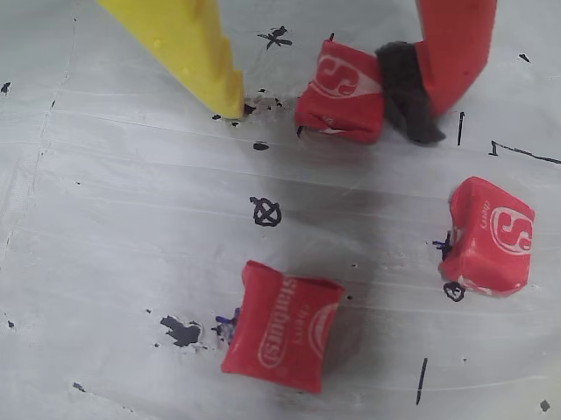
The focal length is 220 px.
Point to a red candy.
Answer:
(340, 92)

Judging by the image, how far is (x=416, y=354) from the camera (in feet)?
0.31

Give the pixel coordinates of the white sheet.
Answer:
(131, 228)
